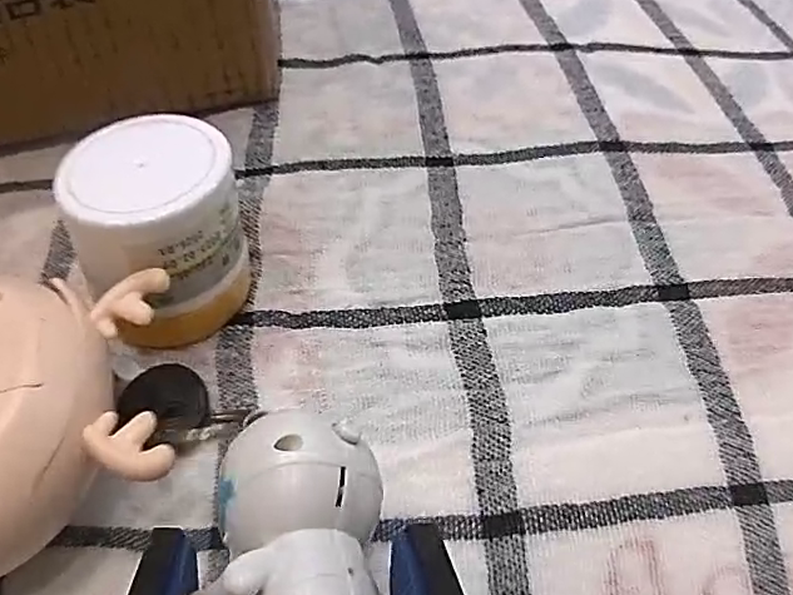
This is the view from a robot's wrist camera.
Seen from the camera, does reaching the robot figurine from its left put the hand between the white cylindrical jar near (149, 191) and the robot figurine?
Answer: yes
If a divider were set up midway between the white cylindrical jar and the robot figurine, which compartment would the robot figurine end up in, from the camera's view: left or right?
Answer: right
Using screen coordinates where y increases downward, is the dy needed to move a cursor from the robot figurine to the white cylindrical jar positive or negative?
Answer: negative
